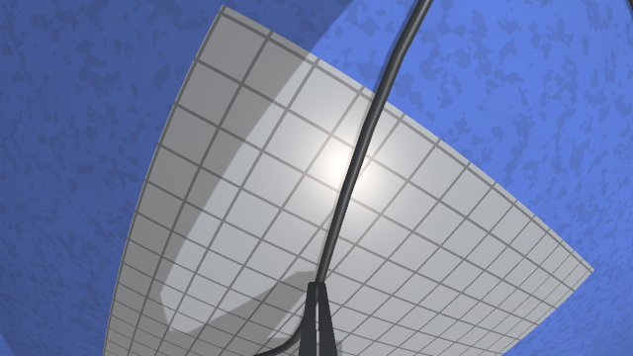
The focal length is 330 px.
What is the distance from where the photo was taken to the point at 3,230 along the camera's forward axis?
13.3 cm

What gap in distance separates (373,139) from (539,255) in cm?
12.1

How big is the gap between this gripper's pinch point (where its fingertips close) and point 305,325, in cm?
2.4

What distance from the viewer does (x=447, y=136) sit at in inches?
4.61

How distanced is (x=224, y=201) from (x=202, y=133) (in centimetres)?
2.9

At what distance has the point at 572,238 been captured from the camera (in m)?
0.146

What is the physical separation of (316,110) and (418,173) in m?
0.047

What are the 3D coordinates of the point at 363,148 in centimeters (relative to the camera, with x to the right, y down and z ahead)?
(1.6, -1.0, 11.3)

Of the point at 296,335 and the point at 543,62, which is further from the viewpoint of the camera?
the point at 296,335

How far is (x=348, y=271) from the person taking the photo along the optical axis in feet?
0.475

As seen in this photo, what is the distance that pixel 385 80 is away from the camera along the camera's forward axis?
4.05 inches

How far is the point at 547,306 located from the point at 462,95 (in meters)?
0.168

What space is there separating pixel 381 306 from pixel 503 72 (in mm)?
123

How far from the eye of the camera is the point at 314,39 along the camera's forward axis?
10.0 cm

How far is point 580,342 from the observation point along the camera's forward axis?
21.0cm

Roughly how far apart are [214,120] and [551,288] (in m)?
0.213

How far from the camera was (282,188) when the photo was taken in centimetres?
12.4

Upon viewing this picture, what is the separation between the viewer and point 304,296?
15.1 cm

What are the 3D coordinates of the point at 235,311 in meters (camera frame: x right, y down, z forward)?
(-0.042, 0.069, 0.156)

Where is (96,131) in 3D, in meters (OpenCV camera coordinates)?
(-0.089, -0.019, 0.111)

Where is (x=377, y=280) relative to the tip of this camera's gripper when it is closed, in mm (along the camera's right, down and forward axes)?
(29, 3, 14)

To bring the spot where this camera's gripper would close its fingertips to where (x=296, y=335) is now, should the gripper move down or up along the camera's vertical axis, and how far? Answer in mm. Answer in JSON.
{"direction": "down", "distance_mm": 38}

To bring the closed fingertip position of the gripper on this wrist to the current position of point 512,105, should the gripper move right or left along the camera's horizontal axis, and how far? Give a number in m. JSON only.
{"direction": "right", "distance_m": 0.077}

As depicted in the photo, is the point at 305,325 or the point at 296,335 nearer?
the point at 305,325

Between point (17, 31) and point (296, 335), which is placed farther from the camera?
point (296, 335)
